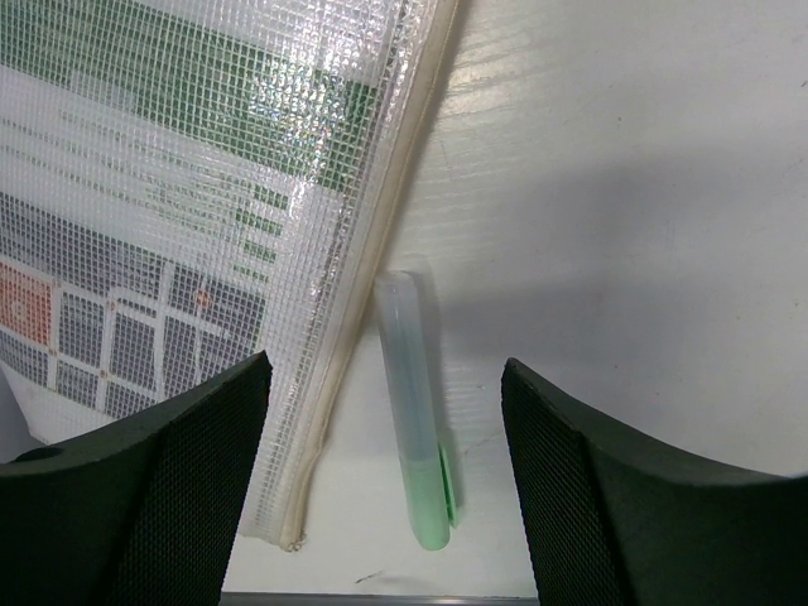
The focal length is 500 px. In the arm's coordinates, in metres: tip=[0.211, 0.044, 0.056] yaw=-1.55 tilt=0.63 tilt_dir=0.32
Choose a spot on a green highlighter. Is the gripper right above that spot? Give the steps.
Green highlighter: pixel (424, 470)
Where the gripper would land: (409, 326)
Gap right in the image ≈ 0.008 m
Gap up in the image ≈ -0.060 m
Image right, in the arm's axes = (cos(yaw), sin(yaw)) = (cos(-1.55), sin(-1.55)) = (0.021, -1.000)
Image up, in the arm's axes = (-sin(yaw), cos(yaw)) = (1.000, 0.021)
Move = gap right × image right + gap up × image up = 0.008 × (0.021, -1.000) + (-0.060) × (1.000, 0.021) = (-0.060, -0.009) m
Target = tip + move = (0.211, 0.044) + (-0.060, -0.009) = (0.151, 0.035) m
Length of the move = √((-0.060)² + (-0.009)²) = 0.061 m
Lined up (within 0.02 m)? 0.061 ≥ 0.02, so no
